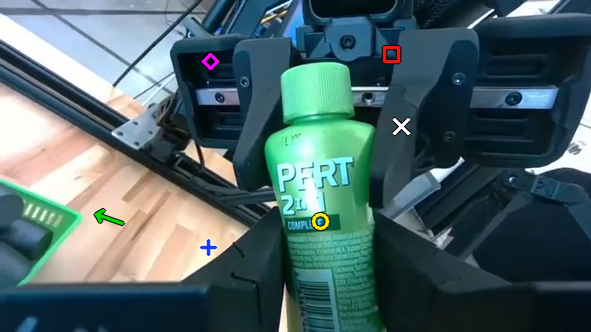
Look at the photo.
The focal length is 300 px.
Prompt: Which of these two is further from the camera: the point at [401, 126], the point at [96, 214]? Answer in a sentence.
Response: My answer is the point at [96, 214].

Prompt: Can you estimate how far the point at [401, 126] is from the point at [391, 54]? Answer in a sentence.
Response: My estimate is 0.062 meters.

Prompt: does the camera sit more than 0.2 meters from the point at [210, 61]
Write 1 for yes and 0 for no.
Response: 0

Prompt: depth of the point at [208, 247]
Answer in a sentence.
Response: The depth is 0.488 meters.

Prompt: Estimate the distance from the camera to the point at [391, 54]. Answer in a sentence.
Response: The camera is 0.139 meters from the point at [391, 54].

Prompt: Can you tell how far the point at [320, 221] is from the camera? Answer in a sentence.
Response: The camera is 0.083 meters from the point at [320, 221].

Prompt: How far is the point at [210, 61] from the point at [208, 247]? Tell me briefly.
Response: Looks like 0.392 meters.

